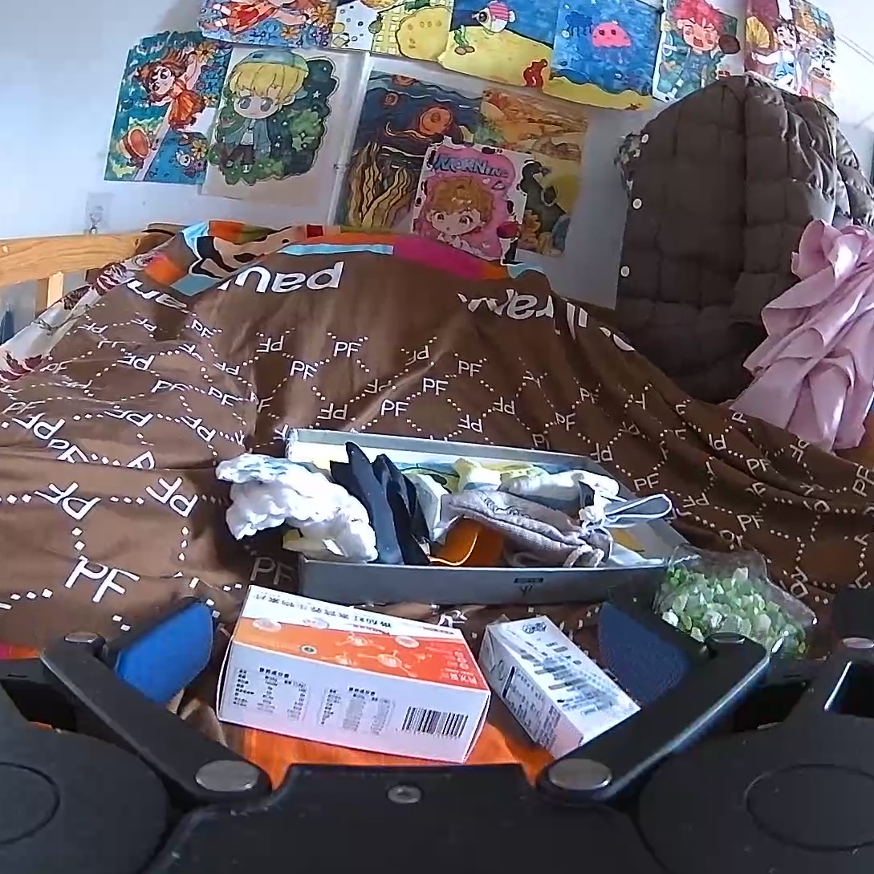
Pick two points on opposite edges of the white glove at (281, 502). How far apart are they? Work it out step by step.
Actual span ≈ 9.8 cm
Opposite edges: (230, 491), (369, 523)
Apparent span = √((369 − 230)² + (523 − 491)²) = 143 px
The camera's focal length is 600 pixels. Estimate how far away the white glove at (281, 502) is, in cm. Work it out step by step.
Depth = focal length × actual span ÷ apparent span = 600 × 9.8 ÷ 143 = 41.1 cm
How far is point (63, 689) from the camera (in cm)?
7.6
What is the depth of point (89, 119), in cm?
108.8
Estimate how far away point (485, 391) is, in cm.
78.8
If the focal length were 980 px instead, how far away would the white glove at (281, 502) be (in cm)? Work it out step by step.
Depth = focal length × actual span ÷ apparent span = 980 × 9.8 ÷ 143 = 67.2 cm
